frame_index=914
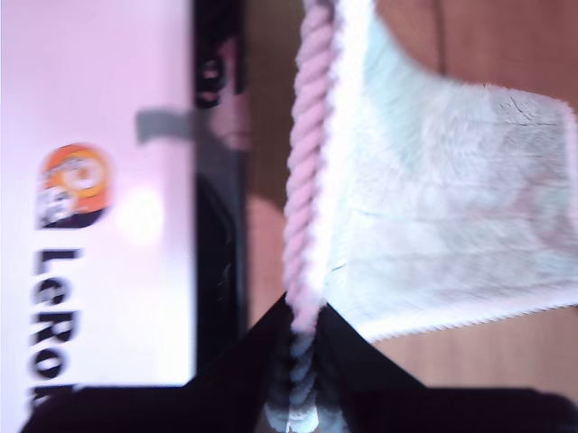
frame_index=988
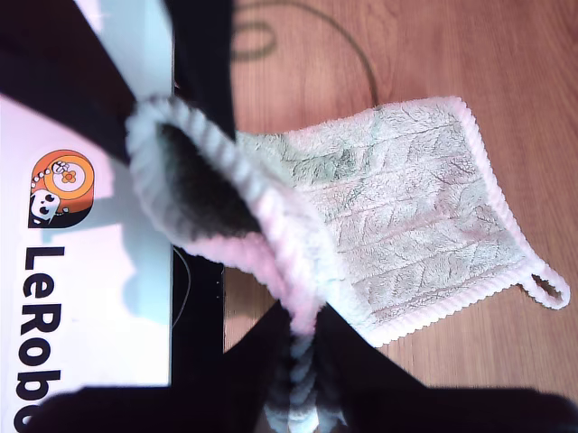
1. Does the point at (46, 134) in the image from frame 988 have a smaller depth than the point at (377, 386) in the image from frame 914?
no
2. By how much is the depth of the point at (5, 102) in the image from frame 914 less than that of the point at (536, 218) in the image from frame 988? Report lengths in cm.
6.9 cm
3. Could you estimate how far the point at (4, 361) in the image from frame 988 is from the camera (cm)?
22.4 cm
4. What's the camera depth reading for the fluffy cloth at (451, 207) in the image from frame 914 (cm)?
26.3 cm
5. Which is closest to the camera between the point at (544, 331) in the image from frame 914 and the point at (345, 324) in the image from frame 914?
the point at (345, 324) in the image from frame 914
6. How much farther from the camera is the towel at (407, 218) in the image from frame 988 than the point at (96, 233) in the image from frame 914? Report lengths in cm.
4.2 cm
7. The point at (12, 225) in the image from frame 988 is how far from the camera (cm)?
23.7 cm
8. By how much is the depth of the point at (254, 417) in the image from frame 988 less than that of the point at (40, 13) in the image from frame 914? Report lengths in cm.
16.8 cm
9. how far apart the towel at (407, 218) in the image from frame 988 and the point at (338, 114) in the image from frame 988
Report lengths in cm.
8.5 cm
